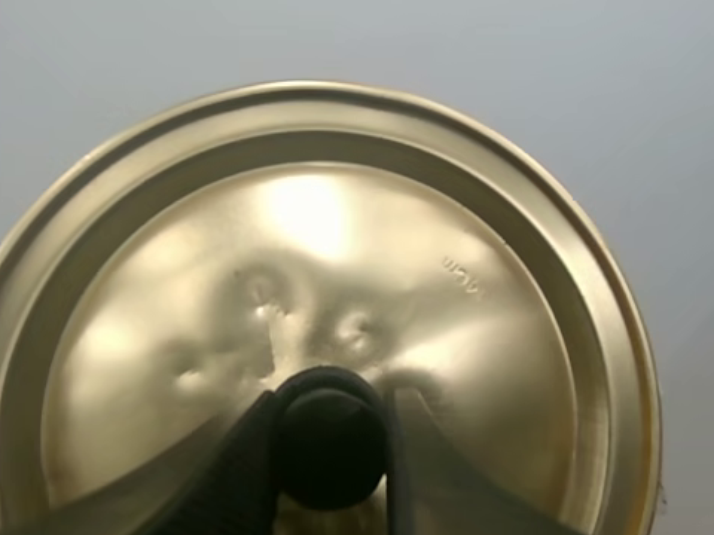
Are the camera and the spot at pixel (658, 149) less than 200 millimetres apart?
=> No.
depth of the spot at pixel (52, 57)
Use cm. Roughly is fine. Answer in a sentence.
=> From the lens, the spot at pixel (52, 57) is about 39 centimetres away.
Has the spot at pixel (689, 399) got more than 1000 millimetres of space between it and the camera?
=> No.
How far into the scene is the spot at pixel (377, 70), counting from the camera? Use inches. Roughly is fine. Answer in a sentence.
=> The camera is separated from the spot at pixel (377, 70) by 16 inches.
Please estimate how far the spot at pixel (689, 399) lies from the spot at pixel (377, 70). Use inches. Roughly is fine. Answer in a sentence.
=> As the crow flies, the spot at pixel (689, 399) to the spot at pixel (377, 70) is 14 inches.
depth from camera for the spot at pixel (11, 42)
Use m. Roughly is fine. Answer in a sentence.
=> In this image, the depth of the spot at pixel (11, 42) is roughly 0.38 metres.
